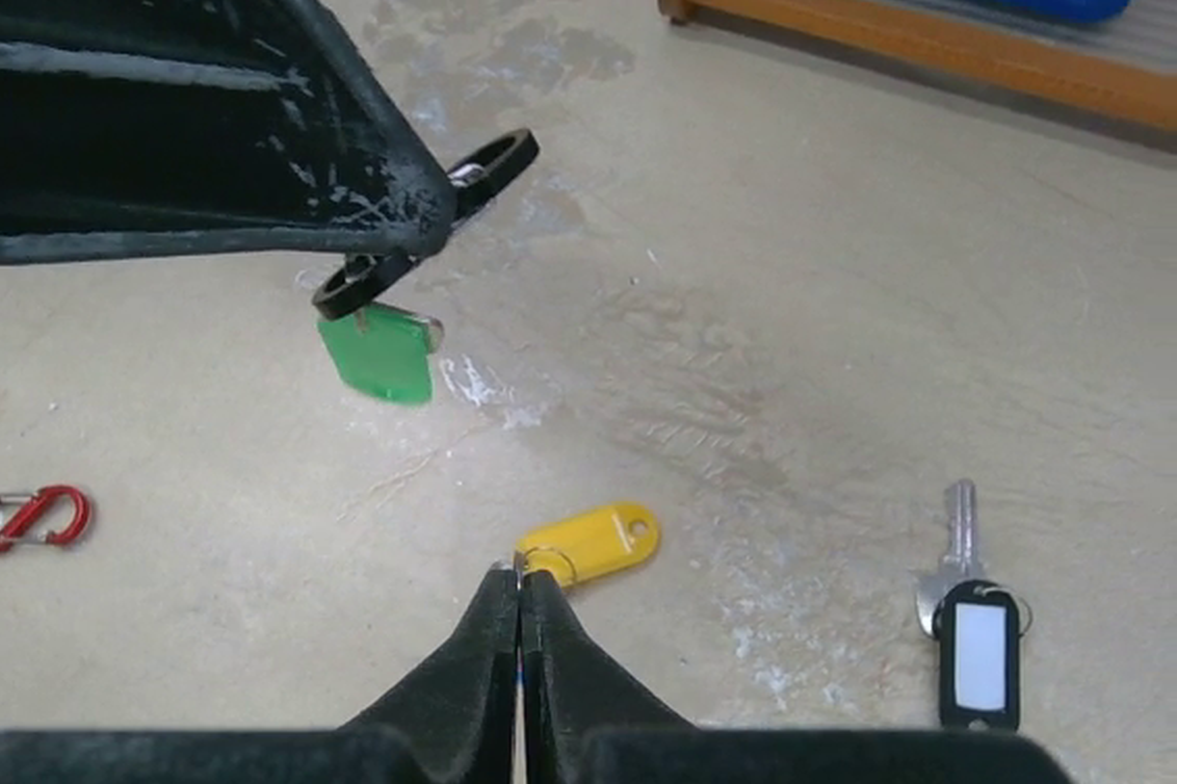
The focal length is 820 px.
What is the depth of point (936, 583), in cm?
24.9
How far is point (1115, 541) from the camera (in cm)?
24.7
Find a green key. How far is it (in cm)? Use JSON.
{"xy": [377, 354], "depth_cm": 14.9}
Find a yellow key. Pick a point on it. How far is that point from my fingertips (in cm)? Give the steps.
Where the fingertips would meet: pixel (519, 586), depth ≈ 15.0 cm
Yellow key: pixel (593, 539), depth ≈ 26.4 cm
Forward = object depth - fingertip depth = 26.4 - 15.0 = 11.4 cm
Right of the fingertips ≈ 2.3 cm
Down from the fingertips ≈ -0.3 cm
Distance = √(forward² + right² + down²) = √(11.4² + 2.3² + (-0.3)²) = 11.6 cm
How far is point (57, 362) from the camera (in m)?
0.324
